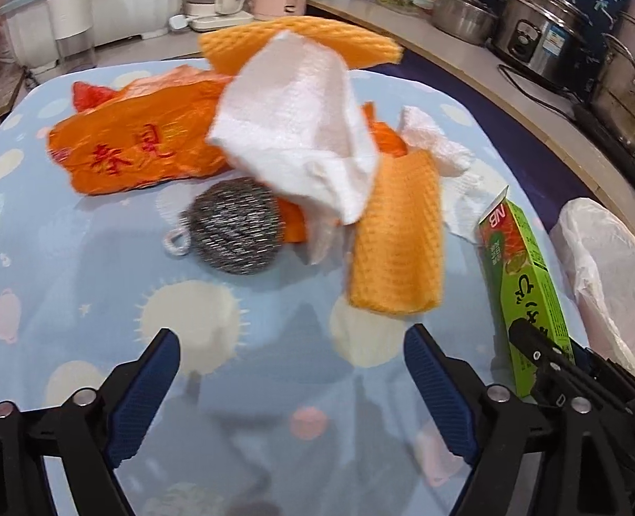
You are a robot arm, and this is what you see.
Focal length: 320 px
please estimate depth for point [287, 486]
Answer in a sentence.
I'd say 5.5 inches.
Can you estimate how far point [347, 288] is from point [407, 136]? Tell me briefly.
Looks like 5.5 inches.
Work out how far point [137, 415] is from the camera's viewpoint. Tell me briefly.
Somewhere near 2.8 inches.
